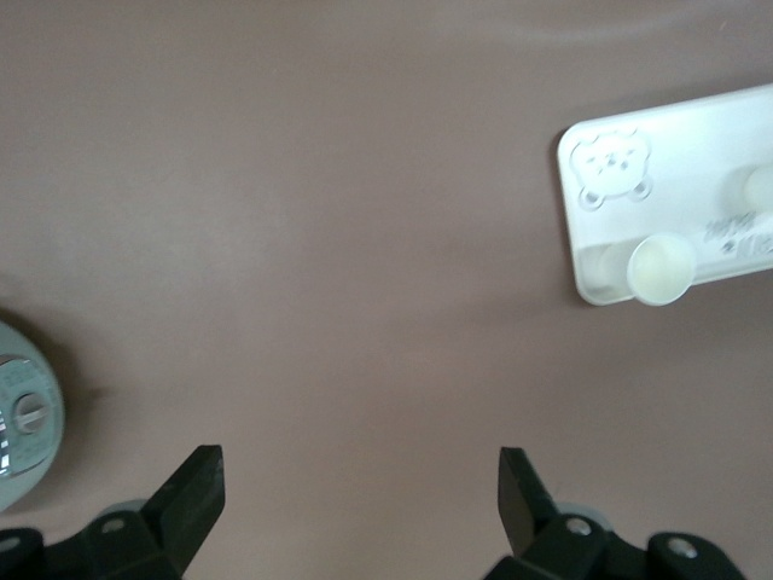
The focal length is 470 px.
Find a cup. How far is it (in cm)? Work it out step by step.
Position in the image: (660, 267)
Endpoints: (661, 235), (661, 305)
Apparent span = 305 - 235 = 70 px
Physical span ≈ 7.6 cm
Depth = focal length × physical span / apparent span = 470 × 7.6 / 70 = 51.0 cm
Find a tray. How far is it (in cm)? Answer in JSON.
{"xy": [689, 156], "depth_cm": 57.6}
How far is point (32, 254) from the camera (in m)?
0.535
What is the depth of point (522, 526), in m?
0.123
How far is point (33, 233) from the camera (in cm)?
53.2
